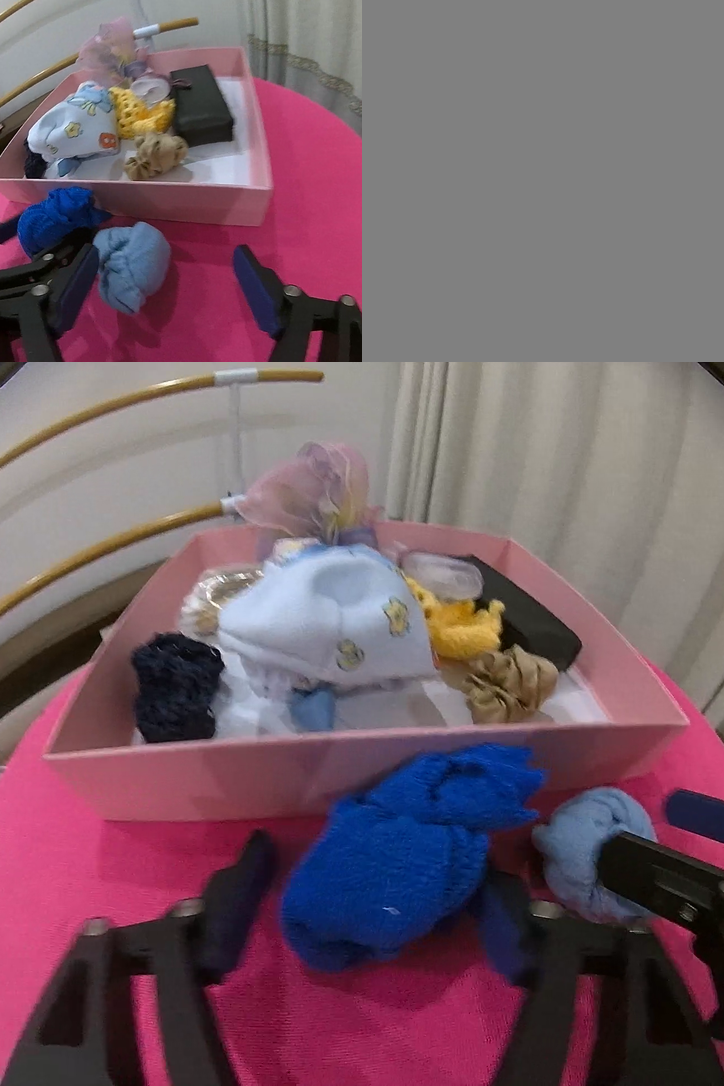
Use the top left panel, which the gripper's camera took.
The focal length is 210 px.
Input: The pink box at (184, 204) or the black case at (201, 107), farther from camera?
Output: black case
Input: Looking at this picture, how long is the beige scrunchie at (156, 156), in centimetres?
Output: 5.6
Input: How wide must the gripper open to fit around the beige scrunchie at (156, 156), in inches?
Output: 1.4
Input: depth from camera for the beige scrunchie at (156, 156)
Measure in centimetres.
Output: 16.7
